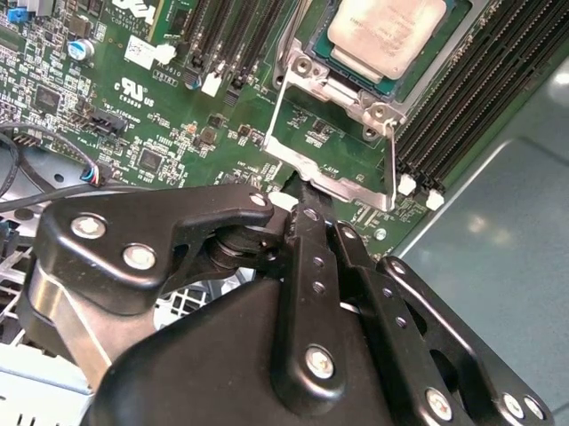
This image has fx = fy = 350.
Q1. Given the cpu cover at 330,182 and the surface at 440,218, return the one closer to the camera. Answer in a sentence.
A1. Checking the cpu cover at 330,182 against the surface at 440,218, the one with less depth is the cpu cover at 330,182.

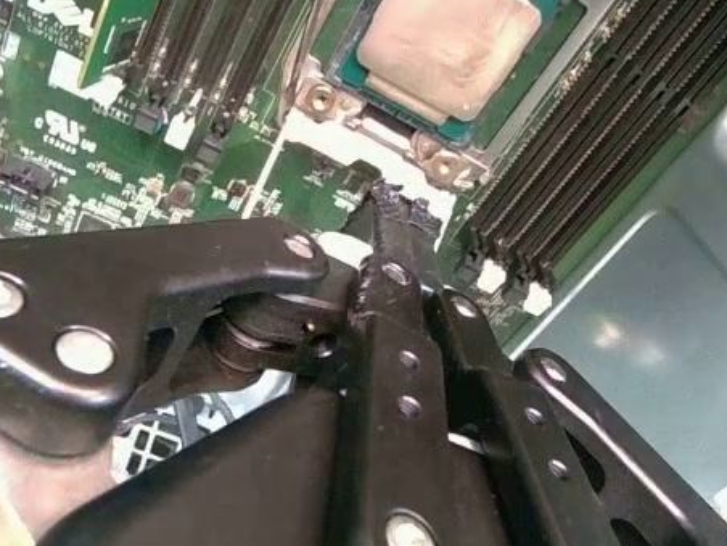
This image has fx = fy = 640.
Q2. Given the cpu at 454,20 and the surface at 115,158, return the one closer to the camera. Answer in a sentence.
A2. Checking the cpu at 454,20 against the surface at 115,158, the one with less depth is the cpu at 454,20.

